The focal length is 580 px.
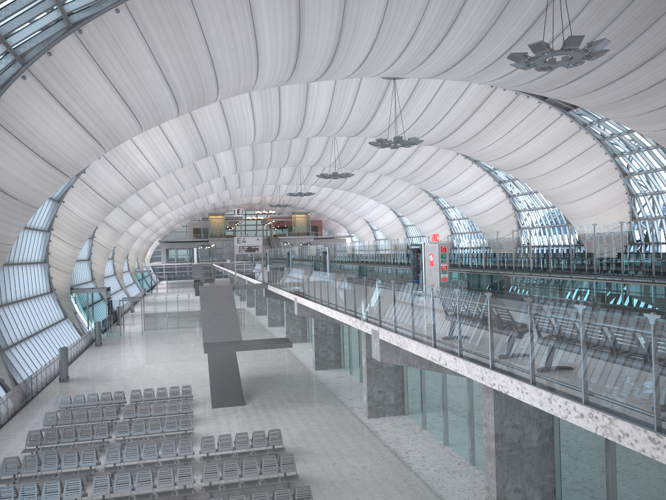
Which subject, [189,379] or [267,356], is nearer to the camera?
[189,379]

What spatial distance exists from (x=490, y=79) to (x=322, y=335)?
18.6 m

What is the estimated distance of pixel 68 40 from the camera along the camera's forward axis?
21665 millimetres

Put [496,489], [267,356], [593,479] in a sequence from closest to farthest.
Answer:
1. [593,479]
2. [496,489]
3. [267,356]

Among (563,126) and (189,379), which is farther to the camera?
(563,126)

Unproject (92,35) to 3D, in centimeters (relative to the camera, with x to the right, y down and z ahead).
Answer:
(-917, -816, 2196)

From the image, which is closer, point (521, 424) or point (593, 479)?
point (593, 479)

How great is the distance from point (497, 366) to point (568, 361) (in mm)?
1570

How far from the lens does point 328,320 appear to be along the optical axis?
22.8 meters

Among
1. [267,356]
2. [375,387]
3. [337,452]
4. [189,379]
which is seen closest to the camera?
[337,452]

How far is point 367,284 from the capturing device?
13.4 metres

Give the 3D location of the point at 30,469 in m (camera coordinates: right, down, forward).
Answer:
(-9.16, 6.62, 17.46)

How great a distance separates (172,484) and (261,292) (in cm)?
4660

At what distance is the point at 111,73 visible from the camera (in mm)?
23751

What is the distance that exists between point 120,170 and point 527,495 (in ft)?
120

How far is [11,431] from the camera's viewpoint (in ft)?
73.7

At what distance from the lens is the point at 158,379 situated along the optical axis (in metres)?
31.1

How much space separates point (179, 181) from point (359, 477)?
49745 millimetres

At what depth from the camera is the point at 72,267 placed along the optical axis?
1769 inches

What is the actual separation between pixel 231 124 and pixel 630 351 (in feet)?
134

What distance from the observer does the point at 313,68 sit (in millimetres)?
30127

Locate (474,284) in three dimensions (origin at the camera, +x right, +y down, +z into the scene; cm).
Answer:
(447, 108, 1823)

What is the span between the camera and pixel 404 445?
19.9 m
